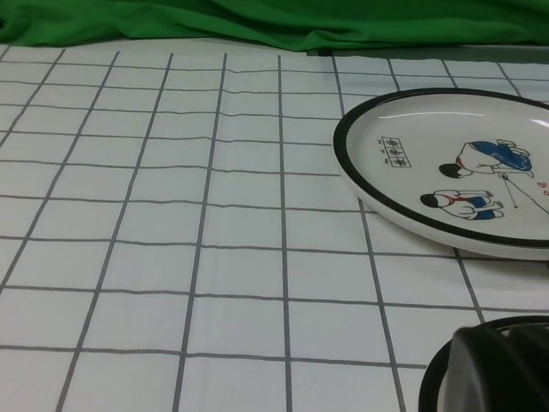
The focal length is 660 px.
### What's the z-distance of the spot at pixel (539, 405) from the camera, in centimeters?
9.3cm

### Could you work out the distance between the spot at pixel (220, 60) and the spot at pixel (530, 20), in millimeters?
285mm

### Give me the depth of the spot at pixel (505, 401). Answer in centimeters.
9.3cm

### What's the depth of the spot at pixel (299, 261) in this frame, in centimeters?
35.4cm

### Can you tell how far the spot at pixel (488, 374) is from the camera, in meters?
0.099m

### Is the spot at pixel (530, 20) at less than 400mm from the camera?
No

